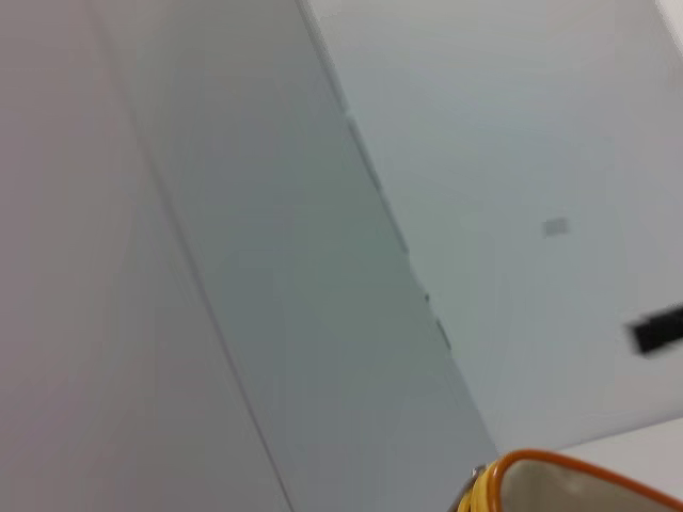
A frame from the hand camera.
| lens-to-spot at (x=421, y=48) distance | 34.3 inches. |
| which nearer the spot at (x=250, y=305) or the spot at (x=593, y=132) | The spot at (x=250, y=305). |
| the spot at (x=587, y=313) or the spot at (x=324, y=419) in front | The spot at (x=324, y=419). |
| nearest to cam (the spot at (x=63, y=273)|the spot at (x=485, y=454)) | The spot at (x=63, y=273). |
